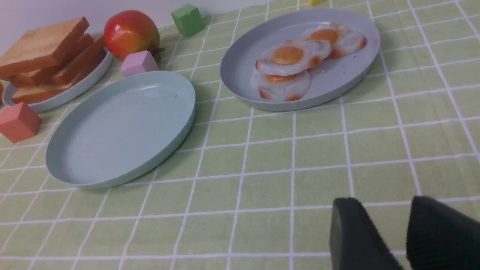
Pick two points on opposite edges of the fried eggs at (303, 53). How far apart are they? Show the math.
Actual span ≈ 8.7 cm
Edge pixels: (255, 64), (331, 48)
Span in the image = √((331 - 255)² + (64 - 48)²) = 78 px
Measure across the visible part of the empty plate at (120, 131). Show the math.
Actual span ≈ 18.3 cm
Edge pixels: (54, 177), (192, 85)
Span in the image = √((192 - 54)² + (177 - 85)²) = 166 px
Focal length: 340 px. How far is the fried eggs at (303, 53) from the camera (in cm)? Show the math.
Distance = focal length · actual span / span in the image = 340 · 8.7 / 78 = 37.9 cm
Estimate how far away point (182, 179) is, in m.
0.34
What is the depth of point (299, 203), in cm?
27.8
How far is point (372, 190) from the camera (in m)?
0.27
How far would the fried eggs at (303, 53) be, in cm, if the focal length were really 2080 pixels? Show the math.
Distance = focal length · actual span / span in the image = 2080 · 8.7 / 78 = 232.0 cm
